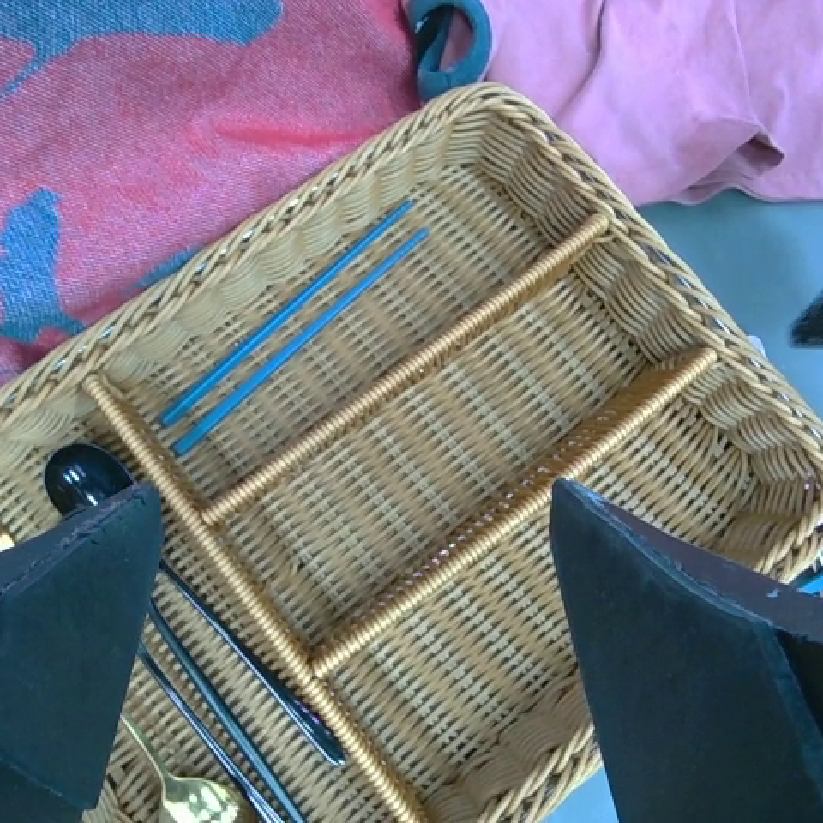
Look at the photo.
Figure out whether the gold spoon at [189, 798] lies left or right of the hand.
left

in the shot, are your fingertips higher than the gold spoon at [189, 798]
yes

